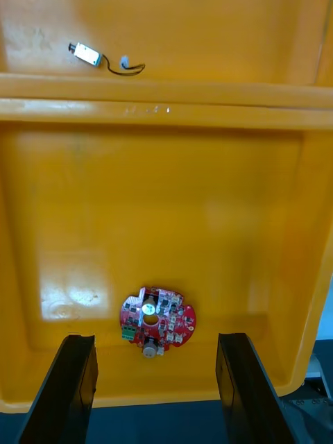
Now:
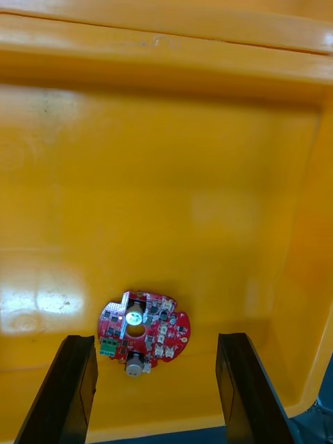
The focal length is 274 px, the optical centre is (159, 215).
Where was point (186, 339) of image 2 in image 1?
[193, 328]
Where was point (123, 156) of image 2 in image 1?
[138, 181]
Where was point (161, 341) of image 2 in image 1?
[172, 329]
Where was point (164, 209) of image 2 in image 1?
[172, 221]
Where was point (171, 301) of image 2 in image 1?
[178, 296]
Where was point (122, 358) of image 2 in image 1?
[140, 342]
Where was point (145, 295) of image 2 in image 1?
[157, 290]
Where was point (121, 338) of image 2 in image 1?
[139, 325]
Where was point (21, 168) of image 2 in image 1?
[60, 192]
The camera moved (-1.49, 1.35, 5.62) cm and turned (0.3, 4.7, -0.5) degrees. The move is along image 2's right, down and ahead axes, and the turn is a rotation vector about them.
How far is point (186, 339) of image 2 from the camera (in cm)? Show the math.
In image 1: (193, 328)
Lens distortion: small
With the camera's turn undone = (193, 328) rotated by (-0.3, -4.7, 0.5) degrees = (169, 329)
Parallax in x = 169 - 186 = -17 px
Pixels from centre = 169 - 159 = 10 px
Depth = (focal length * move right - pixels from centre * move ahead) / parallax = (274 * (-1.49) - 10 * 5.62) / (-17) = (-408.26 - 56.2) / (-17) = -464.46 / (-17) = 27.3 cm
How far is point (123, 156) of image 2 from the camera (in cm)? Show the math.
In image 1: (138, 181)
Lens distortion: small
With the camera's turn undone = (138, 181) rotated by (-0.3, -4.7, 0.5) degrees = (116, 182)
Parallax in y = 182 - 156 = 26 px
Pixels from centre = 182 - 215 = -33 px
Depth = (focal length * move down - pixels from centre * move ahead) / parallax = (274 * 1.35 - (-33) * 5.62) / 26 = (369.9 - (-185.46)) / 26 = 555.36 / 26 = 21.4 cm
